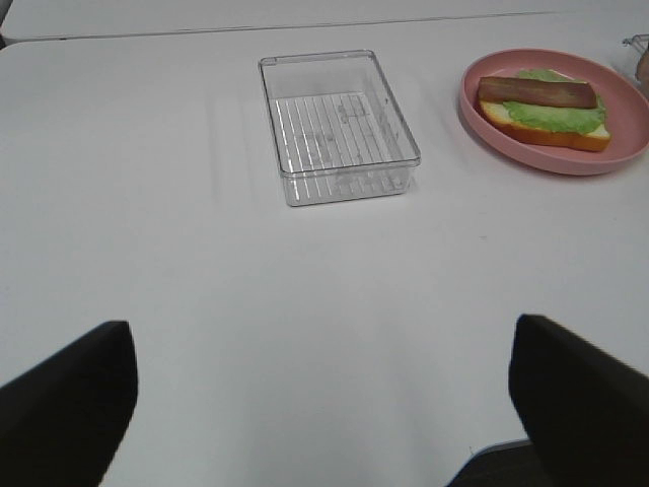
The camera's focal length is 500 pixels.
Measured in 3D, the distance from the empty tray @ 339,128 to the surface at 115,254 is 0.271 meters.
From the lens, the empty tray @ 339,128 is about 0.565 meters away.
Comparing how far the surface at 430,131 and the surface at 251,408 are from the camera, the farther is the surface at 430,131.
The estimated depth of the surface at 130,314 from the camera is 0.403 meters.
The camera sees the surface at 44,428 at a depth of 0.083 meters.
